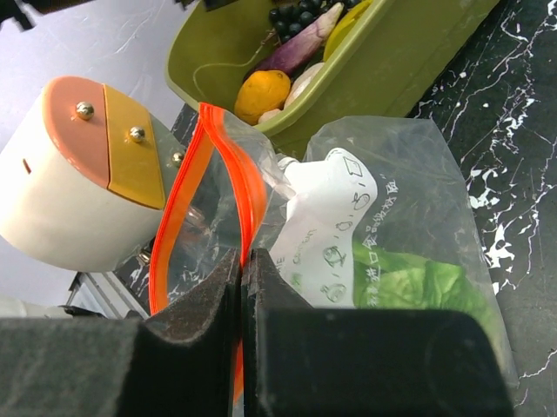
Give me the range from the camera to the spot at (184, 115).
Depth: 0.73 meters.

The spot at (248, 186) to the spot at (58, 114), how far?
approx 0.41 meters

need distance the spot at (184, 115) to the spot at (4, 69)
About 0.29 meters.

Determine the distance from the spot at (260, 195) to the spot at (192, 70).
Roughly 0.41 meters.

What's the z-distance of the spot at (192, 70) from the camera?
0.49 meters, roughly.

camera to the spot at (260, 195) distance pls
Depth: 0.14 meters.

